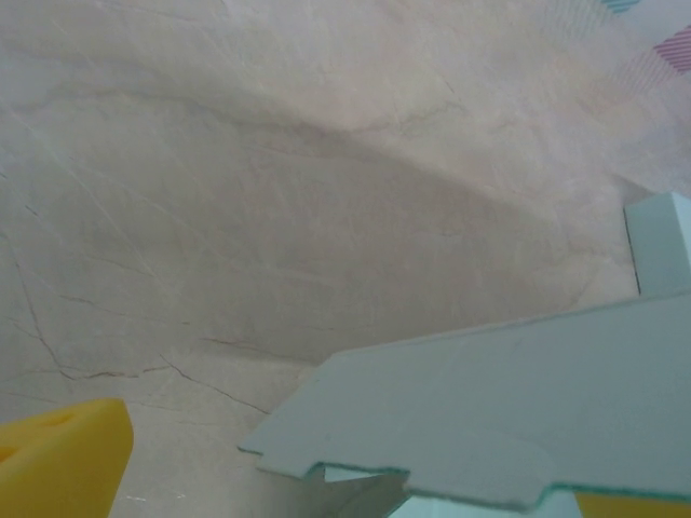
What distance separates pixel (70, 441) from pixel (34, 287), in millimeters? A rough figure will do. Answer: 97 millimeters
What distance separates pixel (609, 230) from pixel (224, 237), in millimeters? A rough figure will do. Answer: 342 millimeters
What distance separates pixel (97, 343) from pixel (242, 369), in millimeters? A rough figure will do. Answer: 56 millimeters
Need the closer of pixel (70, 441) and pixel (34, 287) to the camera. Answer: pixel (70, 441)
